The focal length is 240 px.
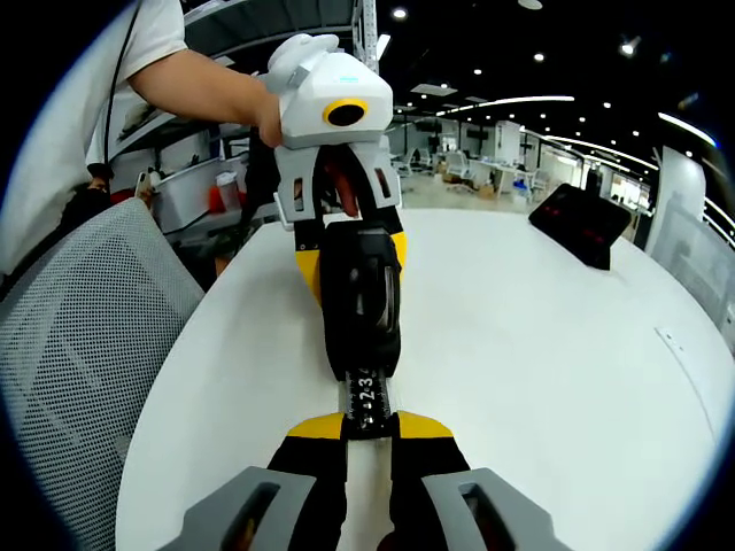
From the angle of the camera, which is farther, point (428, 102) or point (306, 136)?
point (428, 102)

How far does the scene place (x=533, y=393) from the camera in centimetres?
13.8

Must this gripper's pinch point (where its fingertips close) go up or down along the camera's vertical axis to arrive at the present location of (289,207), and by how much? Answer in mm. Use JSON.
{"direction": "up", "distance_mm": 126}

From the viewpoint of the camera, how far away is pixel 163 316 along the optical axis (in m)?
0.203

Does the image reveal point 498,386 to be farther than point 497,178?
No

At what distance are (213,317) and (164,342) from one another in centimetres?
7.0

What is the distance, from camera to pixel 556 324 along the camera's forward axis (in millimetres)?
194

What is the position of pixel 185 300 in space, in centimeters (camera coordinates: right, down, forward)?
(-23.1, 1.0, 24.1)

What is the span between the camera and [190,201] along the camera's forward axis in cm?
89.0

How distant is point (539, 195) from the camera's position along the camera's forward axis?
11.830 feet

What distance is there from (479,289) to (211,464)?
293 mm

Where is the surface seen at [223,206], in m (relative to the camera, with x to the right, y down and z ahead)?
(-0.719, -0.420, 0.982)

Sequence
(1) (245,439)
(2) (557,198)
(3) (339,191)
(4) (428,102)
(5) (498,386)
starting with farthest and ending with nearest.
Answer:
(4) (428,102) > (2) (557,198) > (3) (339,191) > (5) (498,386) > (1) (245,439)

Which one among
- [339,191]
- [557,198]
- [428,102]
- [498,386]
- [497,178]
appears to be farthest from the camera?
[428,102]

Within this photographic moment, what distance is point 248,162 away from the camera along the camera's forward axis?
93.0 centimetres

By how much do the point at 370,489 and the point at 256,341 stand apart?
157 mm

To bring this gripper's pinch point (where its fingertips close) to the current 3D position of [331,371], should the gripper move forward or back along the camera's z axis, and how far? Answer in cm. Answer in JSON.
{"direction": "forward", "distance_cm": 4.9}

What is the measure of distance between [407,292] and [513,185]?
478.9 cm

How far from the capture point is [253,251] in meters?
0.374

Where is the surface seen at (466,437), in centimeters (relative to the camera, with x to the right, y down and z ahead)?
(5.9, 8.9, 12.1)

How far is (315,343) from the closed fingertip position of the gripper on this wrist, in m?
0.091

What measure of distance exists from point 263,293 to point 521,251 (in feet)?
1.260

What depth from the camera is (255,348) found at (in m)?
0.193

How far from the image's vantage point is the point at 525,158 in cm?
404.4

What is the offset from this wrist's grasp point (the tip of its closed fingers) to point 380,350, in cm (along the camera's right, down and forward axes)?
(0.2, -2.7, 1.6)

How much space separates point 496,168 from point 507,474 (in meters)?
4.779

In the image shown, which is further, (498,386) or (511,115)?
(511,115)
